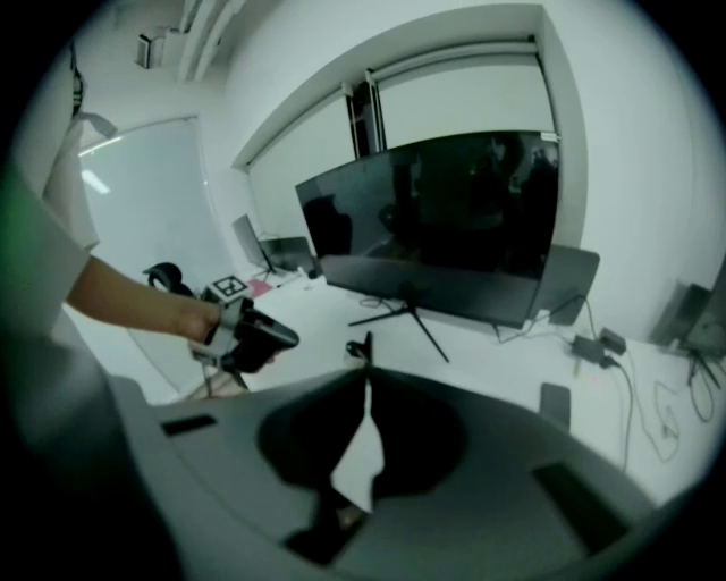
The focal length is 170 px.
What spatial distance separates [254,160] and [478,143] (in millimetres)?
1781

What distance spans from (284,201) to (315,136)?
0.55 m

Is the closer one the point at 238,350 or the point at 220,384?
the point at 238,350

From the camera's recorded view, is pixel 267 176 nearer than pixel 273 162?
No

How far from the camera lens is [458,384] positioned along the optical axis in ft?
1.06

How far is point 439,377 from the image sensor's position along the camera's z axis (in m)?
0.35

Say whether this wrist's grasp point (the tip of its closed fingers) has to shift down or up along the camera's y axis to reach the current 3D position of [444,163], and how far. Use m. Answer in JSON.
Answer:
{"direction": "up", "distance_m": 0.255}

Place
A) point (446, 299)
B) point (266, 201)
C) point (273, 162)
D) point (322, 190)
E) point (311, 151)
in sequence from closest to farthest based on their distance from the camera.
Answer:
point (446, 299) → point (322, 190) → point (311, 151) → point (273, 162) → point (266, 201)

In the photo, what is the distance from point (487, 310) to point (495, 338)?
0.522 ft

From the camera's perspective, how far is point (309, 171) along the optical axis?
0.88 metres

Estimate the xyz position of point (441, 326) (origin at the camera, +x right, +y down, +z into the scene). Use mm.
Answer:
(229, 118, 486)

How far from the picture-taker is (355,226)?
41.2 cm

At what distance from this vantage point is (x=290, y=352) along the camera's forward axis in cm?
49.6

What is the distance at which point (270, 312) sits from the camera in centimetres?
72.8

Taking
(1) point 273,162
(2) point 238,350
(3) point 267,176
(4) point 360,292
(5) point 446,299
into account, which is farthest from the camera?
(3) point 267,176

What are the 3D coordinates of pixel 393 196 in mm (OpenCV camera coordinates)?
(54, -180, 316)

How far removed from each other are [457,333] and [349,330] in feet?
1.08

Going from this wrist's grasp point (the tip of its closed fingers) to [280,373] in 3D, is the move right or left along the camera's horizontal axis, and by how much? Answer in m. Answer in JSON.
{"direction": "left", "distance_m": 0.235}

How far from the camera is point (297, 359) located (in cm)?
46.9

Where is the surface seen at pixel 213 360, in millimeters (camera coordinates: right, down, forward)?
(-237, 114, 202)

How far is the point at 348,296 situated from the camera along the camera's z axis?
730 mm

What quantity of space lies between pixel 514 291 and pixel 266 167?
1.70 metres

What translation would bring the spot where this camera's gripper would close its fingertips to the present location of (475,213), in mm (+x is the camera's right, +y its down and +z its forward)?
(190, -175, 138)

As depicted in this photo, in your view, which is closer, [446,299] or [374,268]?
[446,299]

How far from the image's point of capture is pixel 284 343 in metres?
0.28

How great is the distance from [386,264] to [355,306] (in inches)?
11.16

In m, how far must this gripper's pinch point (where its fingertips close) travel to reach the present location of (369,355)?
0.36
